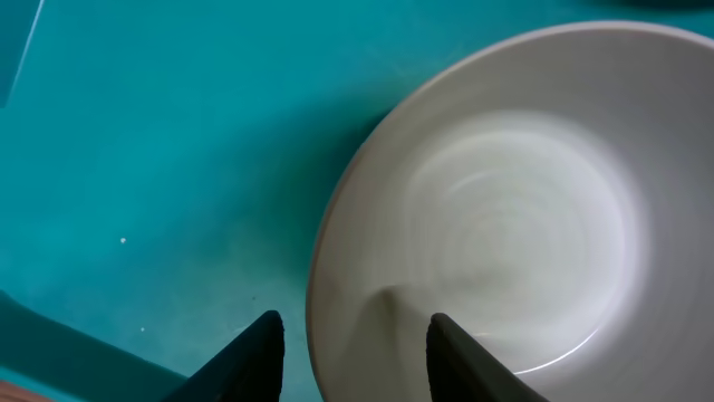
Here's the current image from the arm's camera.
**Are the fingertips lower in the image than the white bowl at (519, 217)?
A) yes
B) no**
A) yes

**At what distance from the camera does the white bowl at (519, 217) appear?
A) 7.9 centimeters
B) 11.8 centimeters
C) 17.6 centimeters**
B) 11.8 centimeters

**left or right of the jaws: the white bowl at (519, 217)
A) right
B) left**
A) right

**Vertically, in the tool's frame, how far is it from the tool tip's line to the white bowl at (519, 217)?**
up 1.7 centimeters

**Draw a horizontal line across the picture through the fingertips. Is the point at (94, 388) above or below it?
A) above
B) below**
B) below

